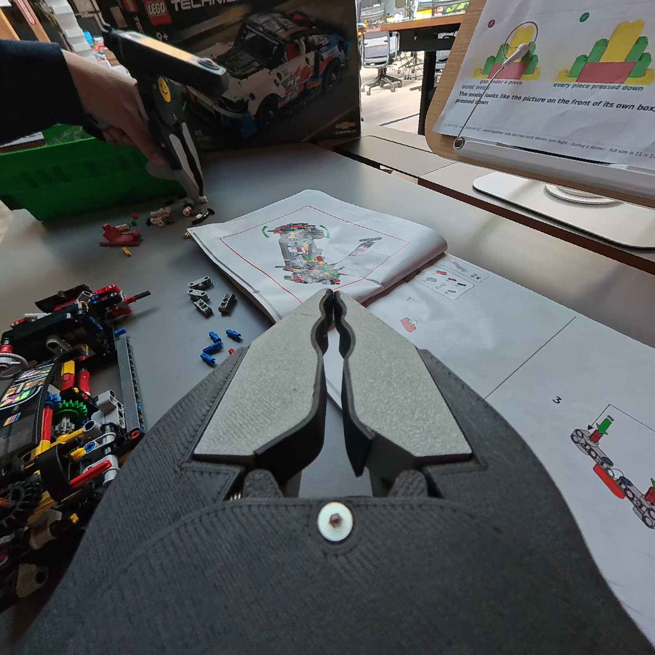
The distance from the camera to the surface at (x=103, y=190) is 49 cm.
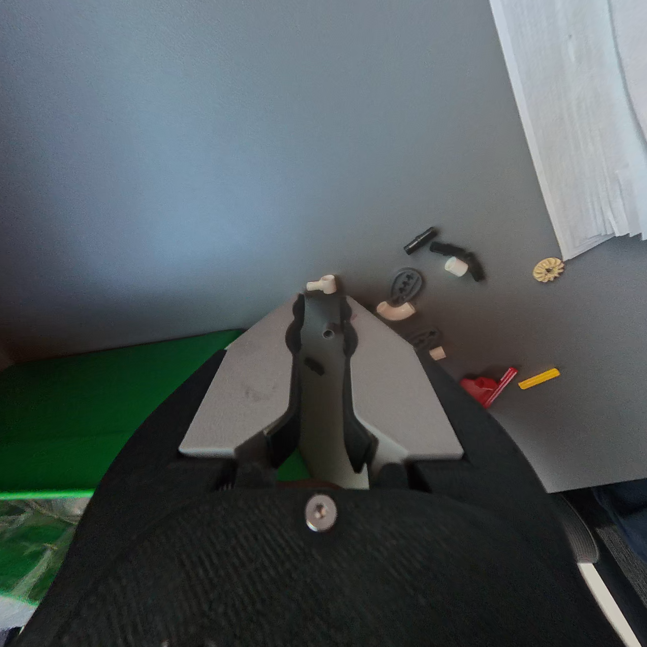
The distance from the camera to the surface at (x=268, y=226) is 14 cm.
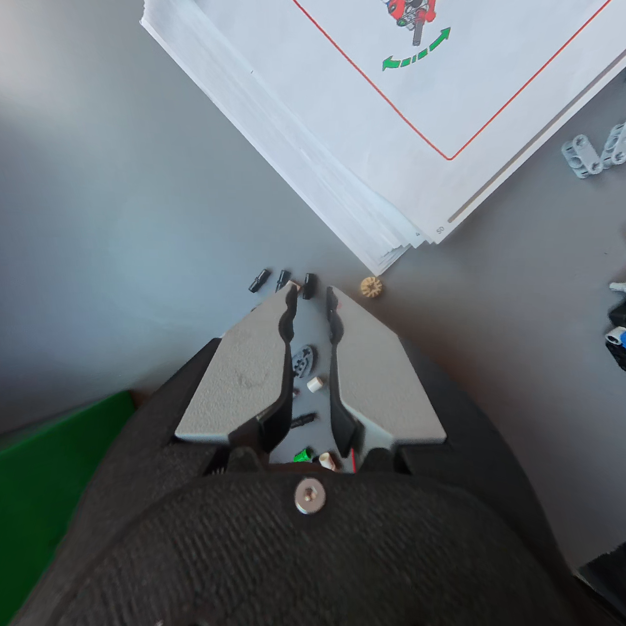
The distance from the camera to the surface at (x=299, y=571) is 4 cm.
